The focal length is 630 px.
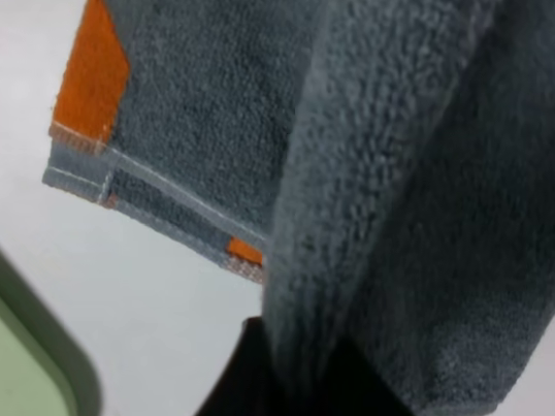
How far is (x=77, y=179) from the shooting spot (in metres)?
0.206

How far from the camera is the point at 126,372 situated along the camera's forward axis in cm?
24.0

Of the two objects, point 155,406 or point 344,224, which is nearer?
point 344,224

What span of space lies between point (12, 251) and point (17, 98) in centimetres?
5.6

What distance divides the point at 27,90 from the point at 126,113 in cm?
4.3

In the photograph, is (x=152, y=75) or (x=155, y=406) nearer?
(x=152, y=75)

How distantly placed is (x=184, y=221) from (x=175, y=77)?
0.154 feet

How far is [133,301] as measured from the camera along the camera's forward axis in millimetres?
231

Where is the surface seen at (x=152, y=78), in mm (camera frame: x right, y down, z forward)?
(-38, -39, 189)

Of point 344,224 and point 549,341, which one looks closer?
point 344,224

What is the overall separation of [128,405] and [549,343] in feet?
0.516

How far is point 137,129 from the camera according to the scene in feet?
0.632

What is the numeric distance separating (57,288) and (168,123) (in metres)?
0.084

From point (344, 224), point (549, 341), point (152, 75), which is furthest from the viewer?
point (549, 341)

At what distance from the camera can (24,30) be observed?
0.673 ft

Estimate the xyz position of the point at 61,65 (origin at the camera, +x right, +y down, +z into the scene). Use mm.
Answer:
(-72, -47, 207)

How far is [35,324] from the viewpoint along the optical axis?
0.778 ft

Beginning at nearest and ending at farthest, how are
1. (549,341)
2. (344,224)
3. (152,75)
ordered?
(344,224) < (152,75) < (549,341)

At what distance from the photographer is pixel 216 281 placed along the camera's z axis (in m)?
0.226

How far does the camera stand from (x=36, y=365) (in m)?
0.240

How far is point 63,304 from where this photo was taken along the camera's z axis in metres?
0.234

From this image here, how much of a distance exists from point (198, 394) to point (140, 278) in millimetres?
52

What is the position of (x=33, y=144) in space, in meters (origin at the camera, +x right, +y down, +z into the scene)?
(-0.084, -0.022, 0.216)
